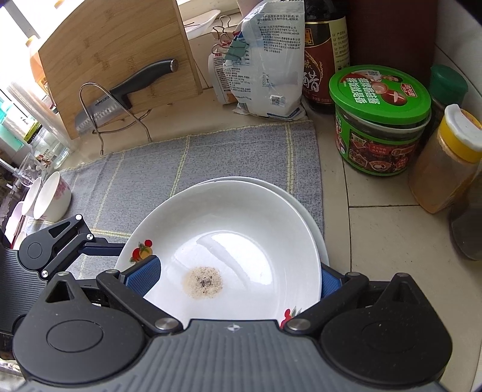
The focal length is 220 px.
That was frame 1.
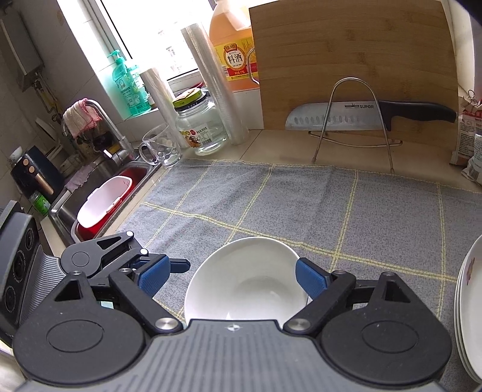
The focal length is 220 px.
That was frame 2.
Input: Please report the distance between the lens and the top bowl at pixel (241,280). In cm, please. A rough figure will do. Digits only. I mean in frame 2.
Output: 21
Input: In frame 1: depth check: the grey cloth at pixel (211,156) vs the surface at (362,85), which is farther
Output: grey cloth at pixel (211,156)
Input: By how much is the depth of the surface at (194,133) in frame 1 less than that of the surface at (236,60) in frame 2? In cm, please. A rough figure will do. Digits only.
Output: 9
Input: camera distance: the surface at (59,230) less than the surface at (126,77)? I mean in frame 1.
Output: Yes.
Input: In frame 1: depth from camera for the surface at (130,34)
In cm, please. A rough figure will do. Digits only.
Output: 23
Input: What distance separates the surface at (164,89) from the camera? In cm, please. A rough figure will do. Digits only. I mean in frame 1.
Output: 28
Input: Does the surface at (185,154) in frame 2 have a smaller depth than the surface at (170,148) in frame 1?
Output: No.
